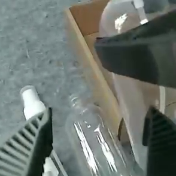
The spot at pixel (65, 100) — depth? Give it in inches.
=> 12.9 in
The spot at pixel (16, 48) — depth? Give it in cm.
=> 40.2 cm
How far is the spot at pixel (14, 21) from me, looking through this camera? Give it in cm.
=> 44.0 cm
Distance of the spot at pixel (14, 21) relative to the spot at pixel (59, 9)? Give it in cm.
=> 7.8 cm
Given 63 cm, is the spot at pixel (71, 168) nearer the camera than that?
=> yes
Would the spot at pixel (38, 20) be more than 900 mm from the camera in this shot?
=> no
